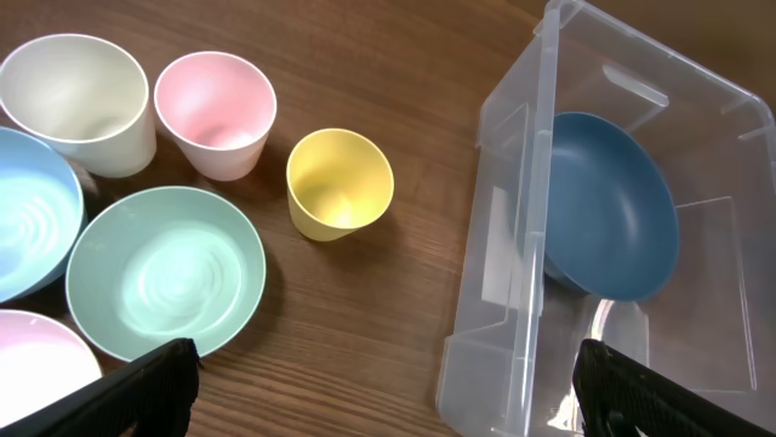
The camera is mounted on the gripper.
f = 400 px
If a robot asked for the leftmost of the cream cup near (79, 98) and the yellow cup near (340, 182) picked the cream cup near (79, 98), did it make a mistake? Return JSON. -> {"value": "no"}
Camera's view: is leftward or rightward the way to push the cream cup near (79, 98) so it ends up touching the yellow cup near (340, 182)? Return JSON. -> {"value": "rightward"}
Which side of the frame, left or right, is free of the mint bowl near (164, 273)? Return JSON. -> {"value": "right"}
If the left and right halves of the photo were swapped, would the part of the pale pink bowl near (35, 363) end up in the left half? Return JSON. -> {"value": "no"}
